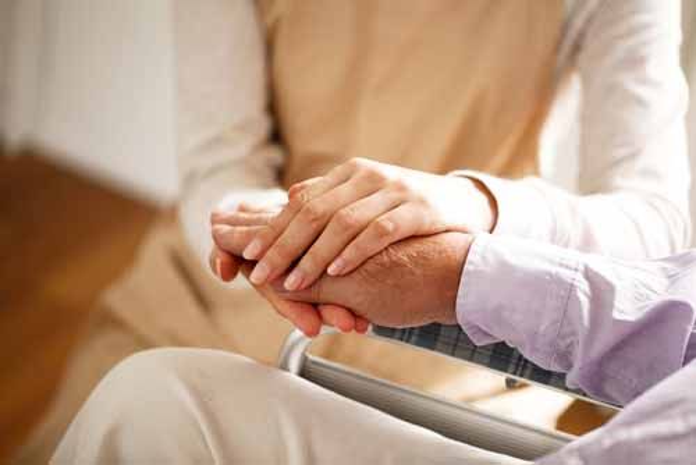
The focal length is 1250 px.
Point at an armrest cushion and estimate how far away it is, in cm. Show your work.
Location: (476, 352)
Opposite edges: (373, 327), (590, 400)
Size in the image = √((590 - 373)² + (400 - 327)²) = 229 px
Physical size ≈ 15.0 cm
Depth = focal length · physical size / size in the image = 1250 · 15.0 / 229 = 81.9 cm
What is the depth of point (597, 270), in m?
0.773
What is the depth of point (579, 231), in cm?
85.7
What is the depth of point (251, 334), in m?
0.988
